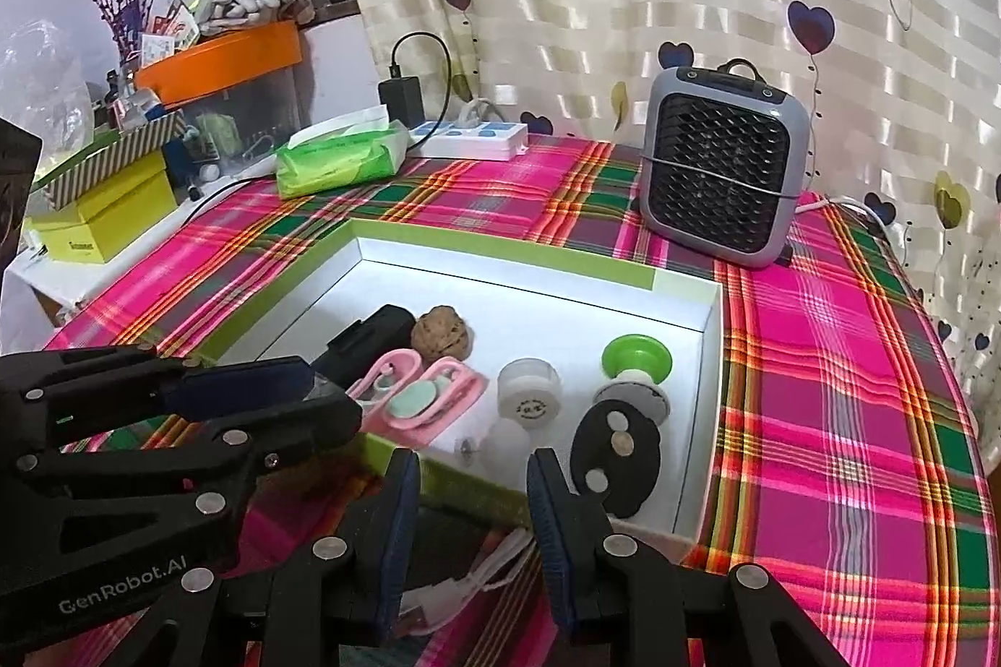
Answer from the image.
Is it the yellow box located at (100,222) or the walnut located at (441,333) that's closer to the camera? The walnut.
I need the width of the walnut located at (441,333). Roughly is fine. 3 centimeters.
